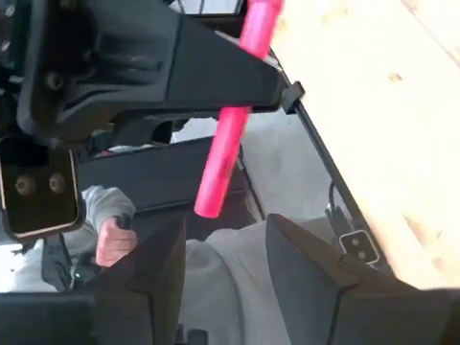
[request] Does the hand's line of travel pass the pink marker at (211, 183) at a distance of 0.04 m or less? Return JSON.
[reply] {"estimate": true}
